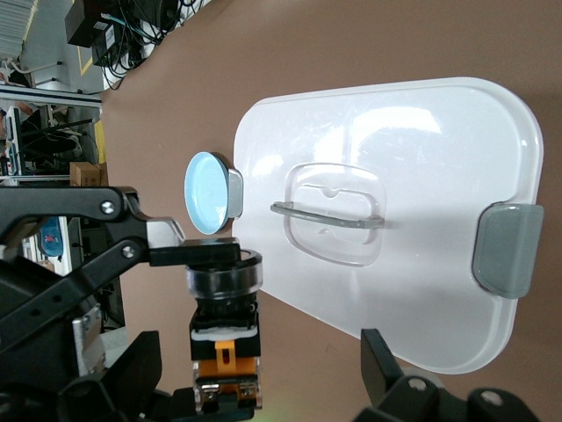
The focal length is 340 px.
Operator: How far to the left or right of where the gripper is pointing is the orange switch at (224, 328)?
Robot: Probably 1.7 cm left.
